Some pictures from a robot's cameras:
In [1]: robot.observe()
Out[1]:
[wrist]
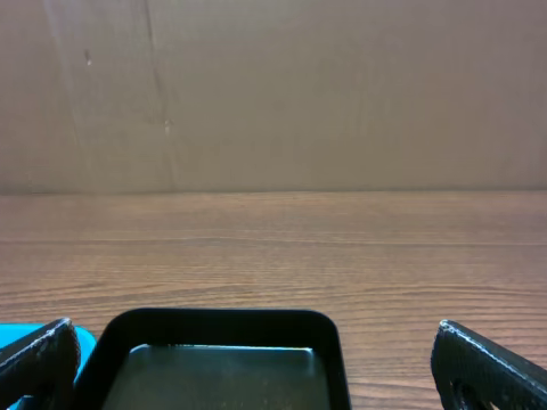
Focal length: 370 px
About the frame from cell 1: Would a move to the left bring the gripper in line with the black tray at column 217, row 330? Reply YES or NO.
YES.

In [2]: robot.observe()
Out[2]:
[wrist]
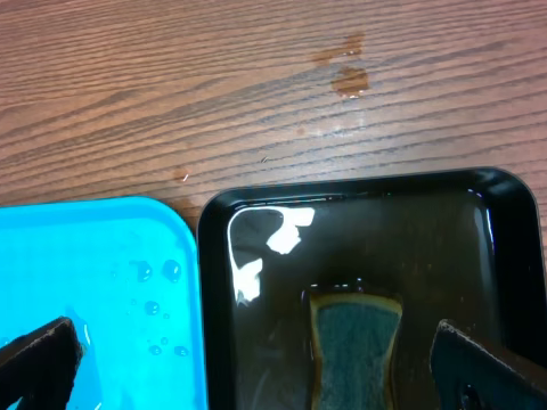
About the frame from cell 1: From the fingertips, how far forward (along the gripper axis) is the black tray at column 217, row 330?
17.5 centimeters.

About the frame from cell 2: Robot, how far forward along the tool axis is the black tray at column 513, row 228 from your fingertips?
11.6 centimeters.

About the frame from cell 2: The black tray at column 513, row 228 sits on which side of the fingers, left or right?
Right.

